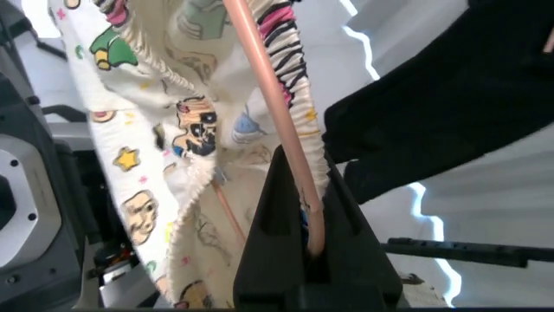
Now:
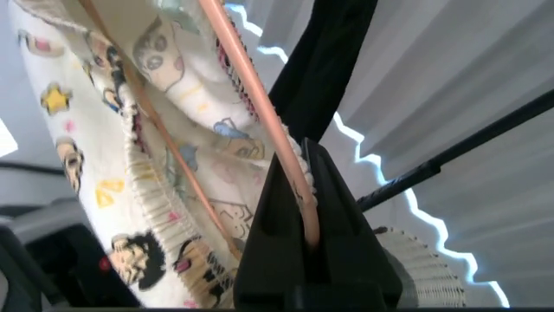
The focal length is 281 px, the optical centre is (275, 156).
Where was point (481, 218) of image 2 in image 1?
[505, 293]
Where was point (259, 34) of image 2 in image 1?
[352, 13]
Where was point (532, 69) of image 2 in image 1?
out of view
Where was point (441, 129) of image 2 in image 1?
[507, 189]
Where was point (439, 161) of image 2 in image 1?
[527, 255]
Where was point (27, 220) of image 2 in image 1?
[77, 130]
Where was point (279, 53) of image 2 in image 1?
[363, 40]
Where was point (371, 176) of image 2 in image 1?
[407, 203]
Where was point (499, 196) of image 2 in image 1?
[538, 281]
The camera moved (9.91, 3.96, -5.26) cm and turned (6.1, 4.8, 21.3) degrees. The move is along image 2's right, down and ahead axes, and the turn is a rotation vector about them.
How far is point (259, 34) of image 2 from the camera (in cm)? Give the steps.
Same point in image 1: (352, 13)
Lens distortion: small
With the camera's turn undone = (352, 13) rotated by (-6.1, -4.8, -21.3) degrees = (277, 37)
Disparity in x = 277 - 259 = 18 px
Pixels from centre = 277 - 275 = 2 px
Depth = (focal length * move right - pixels from centre * move ahead) / disparity = (281 * 9.91 - 2 * (-5.26)) / 18 = (2784.71 - (-10.52)) / 18 = 2795.23 / 18 = 155.3 cm
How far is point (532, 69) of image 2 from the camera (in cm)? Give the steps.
Same point in image 1: out of view, so can't triangulate
Estimated depth ~ 86.5 cm
